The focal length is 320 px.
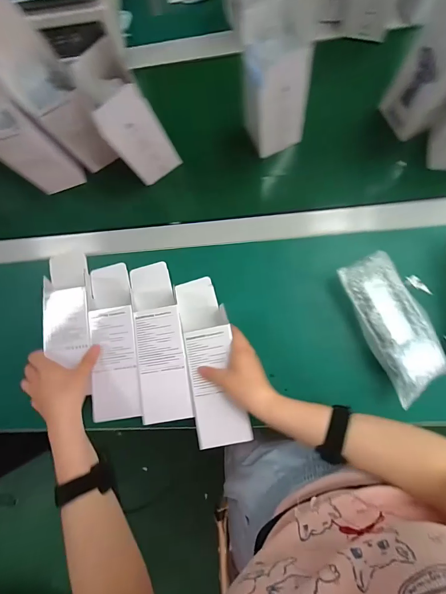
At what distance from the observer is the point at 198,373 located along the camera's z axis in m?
0.460

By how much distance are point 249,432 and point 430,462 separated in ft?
0.696

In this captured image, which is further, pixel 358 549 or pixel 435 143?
pixel 435 143

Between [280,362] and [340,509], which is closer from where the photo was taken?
[340,509]

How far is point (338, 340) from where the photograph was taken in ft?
1.851

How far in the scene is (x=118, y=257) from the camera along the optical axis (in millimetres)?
564

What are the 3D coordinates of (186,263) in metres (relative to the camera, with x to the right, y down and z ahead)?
(-0.064, -0.060, 0.573)

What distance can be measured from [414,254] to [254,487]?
419mm

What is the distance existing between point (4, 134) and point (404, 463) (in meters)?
0.626

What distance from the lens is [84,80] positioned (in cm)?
40.4

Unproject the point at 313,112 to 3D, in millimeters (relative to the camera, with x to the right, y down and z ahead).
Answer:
(200, -407, 712)

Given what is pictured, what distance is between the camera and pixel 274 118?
0.461 metres

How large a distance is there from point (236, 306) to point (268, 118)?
1.018ft

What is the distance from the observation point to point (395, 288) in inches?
17.59

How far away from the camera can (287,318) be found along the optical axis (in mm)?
599

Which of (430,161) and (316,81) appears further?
(316,81)

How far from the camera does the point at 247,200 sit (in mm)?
843

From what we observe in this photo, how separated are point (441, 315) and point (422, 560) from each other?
38.5cm

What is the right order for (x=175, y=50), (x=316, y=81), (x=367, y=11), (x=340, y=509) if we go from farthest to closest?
(x=316, y=81) > (x=175, y=50) > (x=367, y=11) > (x=340, y=509)

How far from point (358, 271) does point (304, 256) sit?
141 millimetres

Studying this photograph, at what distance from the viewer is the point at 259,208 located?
2.772 ft

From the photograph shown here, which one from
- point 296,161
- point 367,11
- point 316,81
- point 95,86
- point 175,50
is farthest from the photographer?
point 296,161

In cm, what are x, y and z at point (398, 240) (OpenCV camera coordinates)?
(27.6, -8.9, 50.7)
